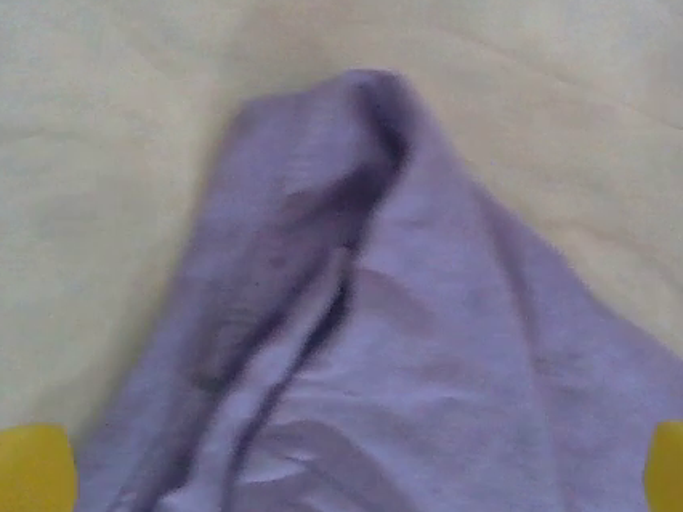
Counting only the direction the gripper points, the cloth near 382,402 is ahead of the jaw tips by three inches.
